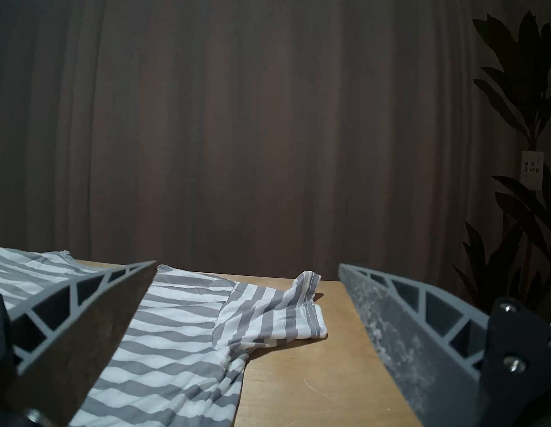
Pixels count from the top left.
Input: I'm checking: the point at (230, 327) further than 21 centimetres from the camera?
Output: Yep
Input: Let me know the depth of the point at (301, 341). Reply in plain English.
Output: I'd estimate 33.0 centimetres.
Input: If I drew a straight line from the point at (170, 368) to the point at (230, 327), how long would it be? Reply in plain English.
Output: About 9.3 centimetres.
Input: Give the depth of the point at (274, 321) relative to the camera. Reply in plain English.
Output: Somewhere near 34.3 centimetres.
